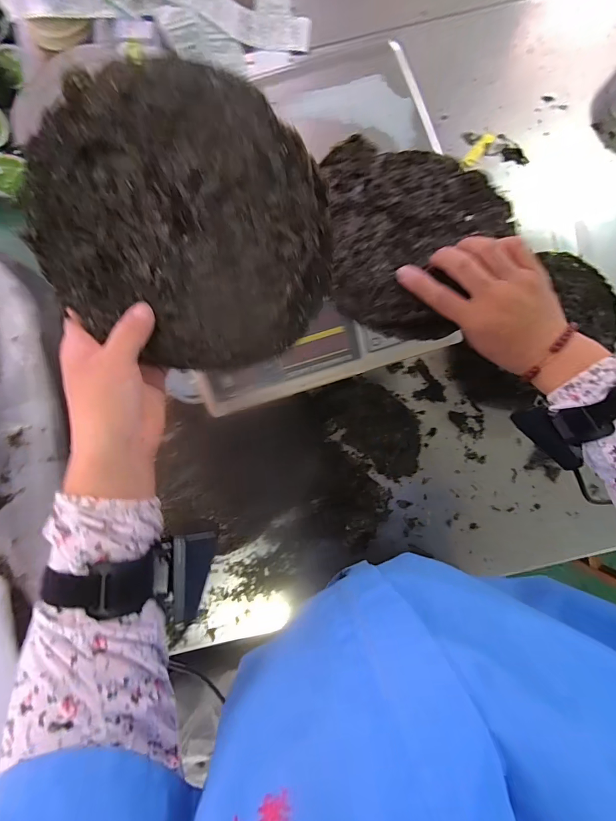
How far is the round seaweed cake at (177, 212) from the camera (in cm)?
27.6
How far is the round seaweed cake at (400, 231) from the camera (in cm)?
37.0
